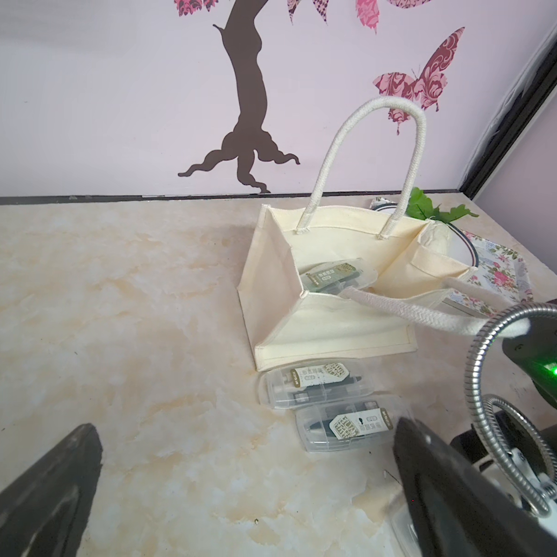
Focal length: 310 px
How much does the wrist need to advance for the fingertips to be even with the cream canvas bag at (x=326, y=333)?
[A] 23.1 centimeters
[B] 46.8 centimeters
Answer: A
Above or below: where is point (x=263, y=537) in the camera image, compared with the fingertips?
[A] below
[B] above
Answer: A
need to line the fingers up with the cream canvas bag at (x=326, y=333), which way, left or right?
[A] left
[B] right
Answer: B
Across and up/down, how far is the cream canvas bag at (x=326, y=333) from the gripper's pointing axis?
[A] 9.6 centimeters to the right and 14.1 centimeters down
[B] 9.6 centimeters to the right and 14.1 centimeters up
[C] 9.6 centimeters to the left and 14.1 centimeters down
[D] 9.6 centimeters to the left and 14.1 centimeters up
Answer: A
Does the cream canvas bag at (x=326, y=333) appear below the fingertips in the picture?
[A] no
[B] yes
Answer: A
